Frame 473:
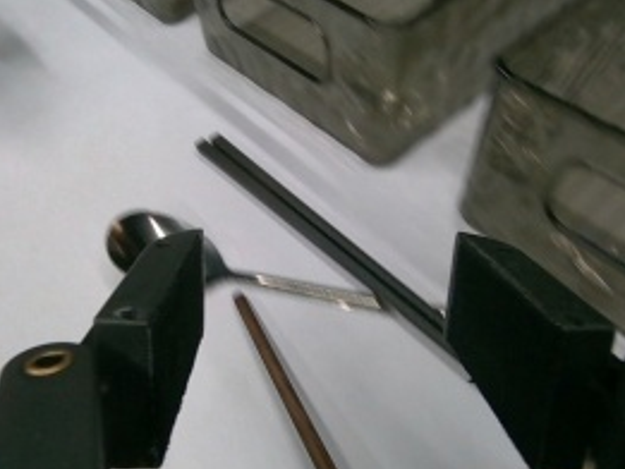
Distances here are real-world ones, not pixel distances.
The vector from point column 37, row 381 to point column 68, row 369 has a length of 0.4 cm.
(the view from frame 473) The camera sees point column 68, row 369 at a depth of 6.3 cm.
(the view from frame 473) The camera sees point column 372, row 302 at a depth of 21.0 cm.
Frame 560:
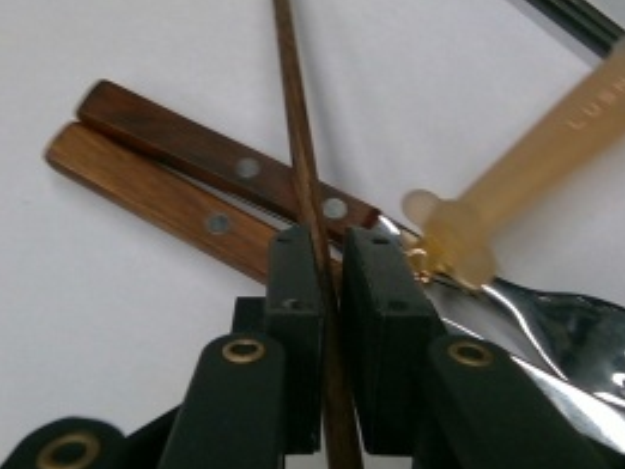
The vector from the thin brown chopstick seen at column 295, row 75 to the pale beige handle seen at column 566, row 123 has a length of 7.6 cm.
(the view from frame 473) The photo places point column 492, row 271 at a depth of 8.8 cm.
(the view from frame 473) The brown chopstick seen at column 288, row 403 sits 18.7 cm from the camera.
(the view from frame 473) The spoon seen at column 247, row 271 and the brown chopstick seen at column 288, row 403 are 6.0 cm apart.
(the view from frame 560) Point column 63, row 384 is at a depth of 13.1 cm.
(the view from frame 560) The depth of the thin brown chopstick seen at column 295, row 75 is 15.5 cm.
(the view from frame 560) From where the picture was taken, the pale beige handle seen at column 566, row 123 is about 14.6 cm away.
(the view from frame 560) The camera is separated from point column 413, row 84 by 15.8 cm.
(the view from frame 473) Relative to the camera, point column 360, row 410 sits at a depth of 18.6 cm.
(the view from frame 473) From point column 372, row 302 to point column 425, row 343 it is 2.5 cm.
